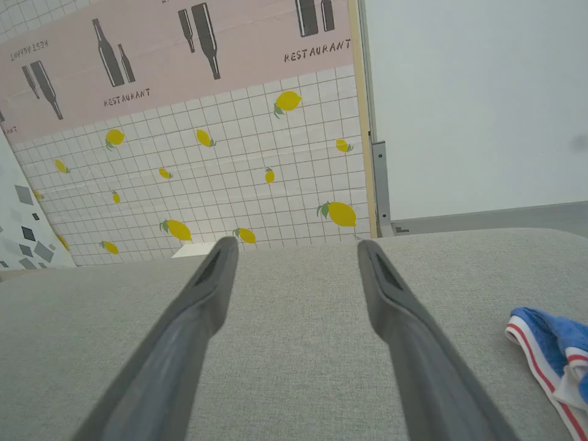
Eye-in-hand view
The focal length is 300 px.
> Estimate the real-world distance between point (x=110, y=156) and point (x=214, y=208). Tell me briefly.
Straight line: 39.9 centimeters.
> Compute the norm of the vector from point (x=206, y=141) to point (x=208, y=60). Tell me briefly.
Roughly 22.6 centimeters in a straight line.
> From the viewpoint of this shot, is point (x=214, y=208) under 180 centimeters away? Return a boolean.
true
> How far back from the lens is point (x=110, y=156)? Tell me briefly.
Maybe 101.0 centimeters.
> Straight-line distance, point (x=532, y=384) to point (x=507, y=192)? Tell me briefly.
It comes to 100.0 centimeters.
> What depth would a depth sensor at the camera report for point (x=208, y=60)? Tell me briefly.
Looks like 82.8 centimeters.
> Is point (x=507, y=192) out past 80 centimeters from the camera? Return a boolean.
true
